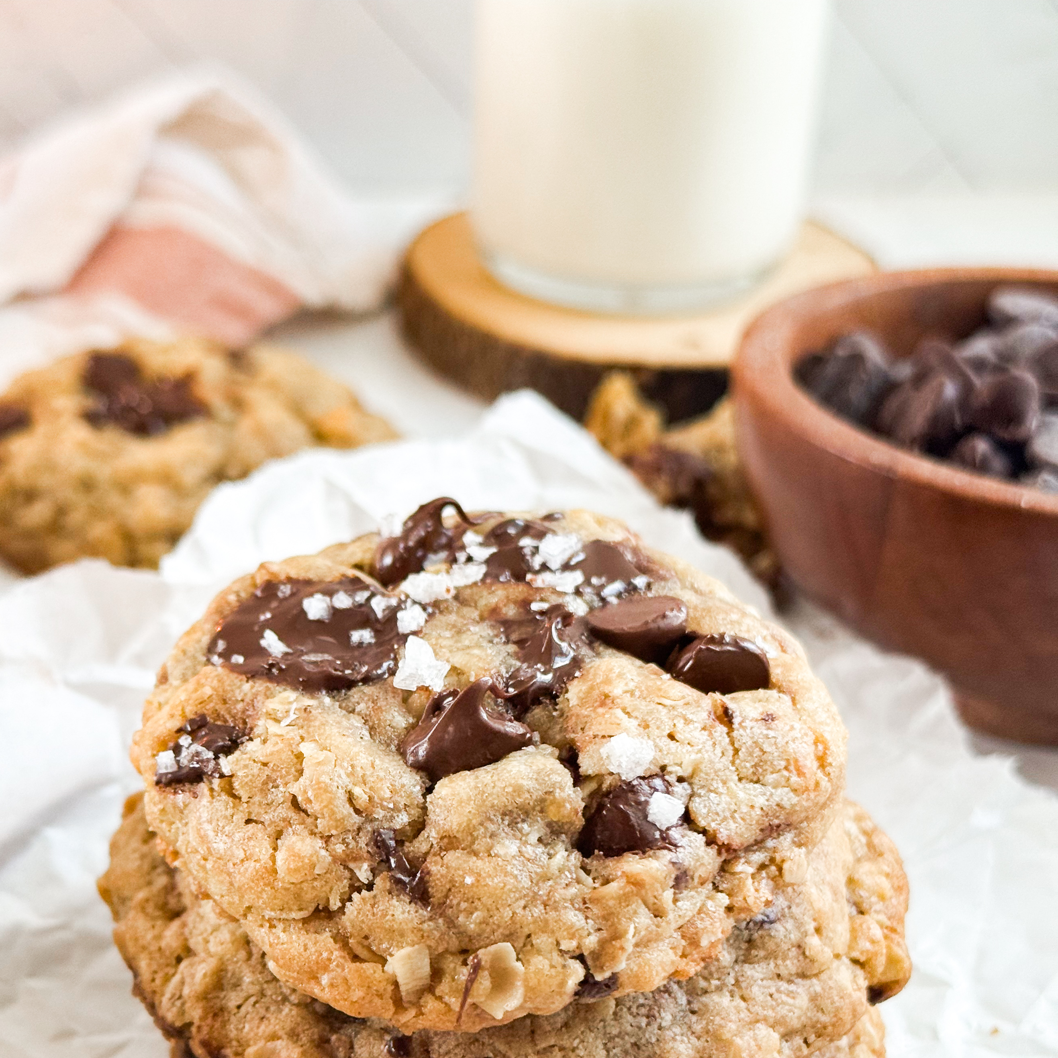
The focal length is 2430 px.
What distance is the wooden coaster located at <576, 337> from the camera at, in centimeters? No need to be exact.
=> 46 cm
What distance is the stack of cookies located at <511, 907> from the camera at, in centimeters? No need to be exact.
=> 26 cm
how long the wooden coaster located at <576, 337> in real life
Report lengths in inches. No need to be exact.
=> 4 in
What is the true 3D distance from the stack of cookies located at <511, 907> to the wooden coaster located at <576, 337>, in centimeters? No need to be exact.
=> 23 cm
